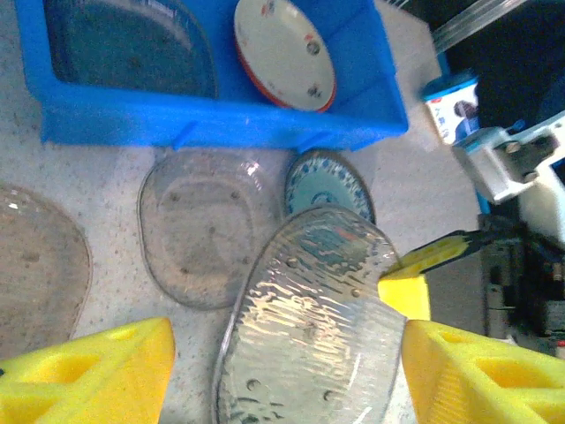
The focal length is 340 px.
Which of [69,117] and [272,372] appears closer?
[272,372]

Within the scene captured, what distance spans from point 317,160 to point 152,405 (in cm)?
36.4

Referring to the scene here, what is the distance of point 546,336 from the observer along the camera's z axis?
6.89 inches

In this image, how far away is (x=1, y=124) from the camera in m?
0.24

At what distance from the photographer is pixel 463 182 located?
2.229ft

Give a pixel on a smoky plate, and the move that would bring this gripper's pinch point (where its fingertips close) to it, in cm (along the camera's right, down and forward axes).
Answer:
(132, 44), offset (-13.7, -18.5, 21.5)

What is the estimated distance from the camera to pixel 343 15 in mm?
441

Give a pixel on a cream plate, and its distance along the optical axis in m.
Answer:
(282, 53), 0.421 m

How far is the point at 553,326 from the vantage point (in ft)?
0.56

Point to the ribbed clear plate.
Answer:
(309, 327)

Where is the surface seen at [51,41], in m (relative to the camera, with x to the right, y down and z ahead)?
(-0.171, -0.125, 0.252)

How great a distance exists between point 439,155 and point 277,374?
57.1 centimetres

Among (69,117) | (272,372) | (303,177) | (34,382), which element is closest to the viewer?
(34,382)

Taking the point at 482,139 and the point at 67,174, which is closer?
the point at 482,139

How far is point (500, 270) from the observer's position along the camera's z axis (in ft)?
0.65

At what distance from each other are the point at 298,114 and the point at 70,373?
0.25 m

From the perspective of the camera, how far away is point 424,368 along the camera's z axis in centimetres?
8.0

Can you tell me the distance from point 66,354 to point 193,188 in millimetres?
261

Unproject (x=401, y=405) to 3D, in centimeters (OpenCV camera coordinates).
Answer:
(14.7, 23.9, 42.1)

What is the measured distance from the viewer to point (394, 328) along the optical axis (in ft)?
0.78
